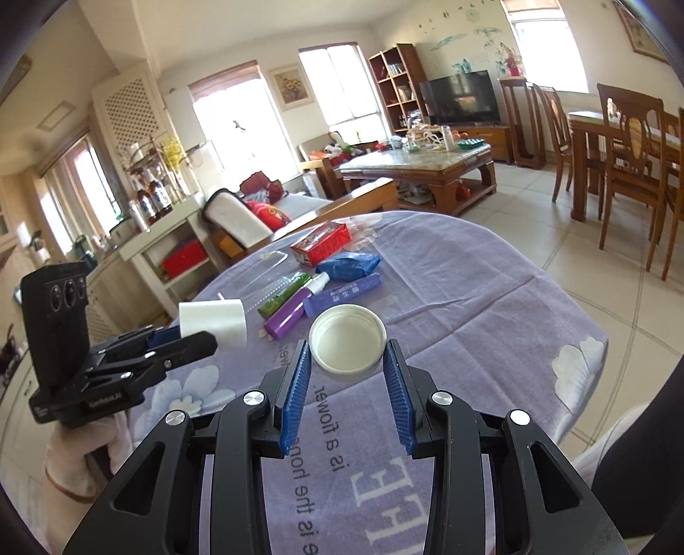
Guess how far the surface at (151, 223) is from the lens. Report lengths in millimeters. About 1017 millimeters.
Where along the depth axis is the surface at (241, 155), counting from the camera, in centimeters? About 311.0 centimeters.
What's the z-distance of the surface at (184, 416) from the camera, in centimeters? About 7.1 centimeters.
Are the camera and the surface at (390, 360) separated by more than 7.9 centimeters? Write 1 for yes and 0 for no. 1
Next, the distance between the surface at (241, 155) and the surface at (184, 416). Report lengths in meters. About 3.787 meters.
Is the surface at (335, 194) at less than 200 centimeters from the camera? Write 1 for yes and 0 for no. 0
